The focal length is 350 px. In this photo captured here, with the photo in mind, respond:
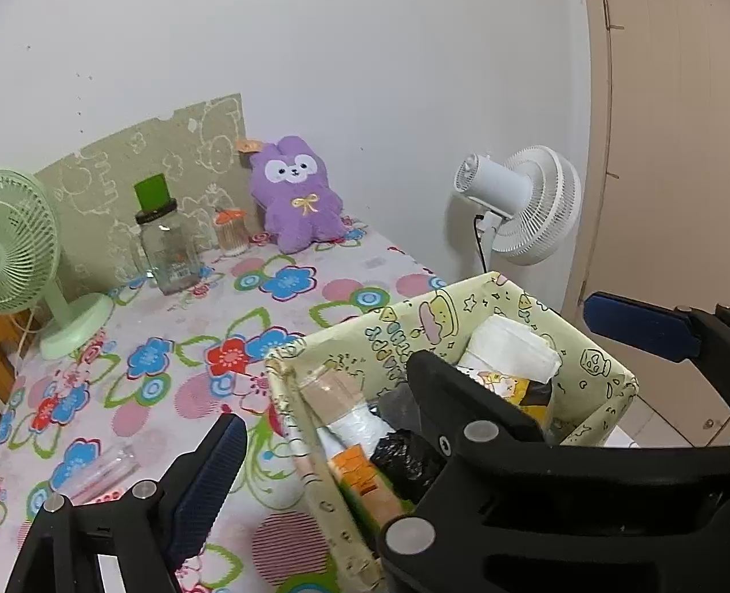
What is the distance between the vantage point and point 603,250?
1022 mm

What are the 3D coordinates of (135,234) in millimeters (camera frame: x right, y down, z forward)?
(-430, -125, 557)

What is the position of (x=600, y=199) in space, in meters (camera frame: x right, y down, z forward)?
(0.790, -0.343, 0.965)

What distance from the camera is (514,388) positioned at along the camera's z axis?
0.673ft

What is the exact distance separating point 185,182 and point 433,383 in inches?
24.97

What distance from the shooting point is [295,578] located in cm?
17.4

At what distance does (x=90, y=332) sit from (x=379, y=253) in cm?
48.8

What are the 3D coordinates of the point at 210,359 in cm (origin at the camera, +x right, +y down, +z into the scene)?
(-17.5, 6.9, 36.8)

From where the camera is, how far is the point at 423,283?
455 mm

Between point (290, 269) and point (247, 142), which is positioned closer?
point (290, 269)

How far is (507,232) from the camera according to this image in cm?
73.0

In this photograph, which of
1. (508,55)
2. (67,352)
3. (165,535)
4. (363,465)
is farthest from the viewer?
(508,55)

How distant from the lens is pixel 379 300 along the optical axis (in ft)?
1.404

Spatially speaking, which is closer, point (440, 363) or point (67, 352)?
point (440, 363)

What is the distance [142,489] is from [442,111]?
0.847 meters

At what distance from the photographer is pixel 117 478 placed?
23.6 cm

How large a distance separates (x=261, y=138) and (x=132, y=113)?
0.254 metres

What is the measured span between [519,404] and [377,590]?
137mm

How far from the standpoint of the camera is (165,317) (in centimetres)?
45.3

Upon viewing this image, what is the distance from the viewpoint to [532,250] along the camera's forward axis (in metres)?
0.679

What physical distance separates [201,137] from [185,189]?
102mm

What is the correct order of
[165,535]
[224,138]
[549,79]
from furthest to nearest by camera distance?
[549,79] > [224,138] > [165,535]

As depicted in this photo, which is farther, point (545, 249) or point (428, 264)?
point (428, 264)
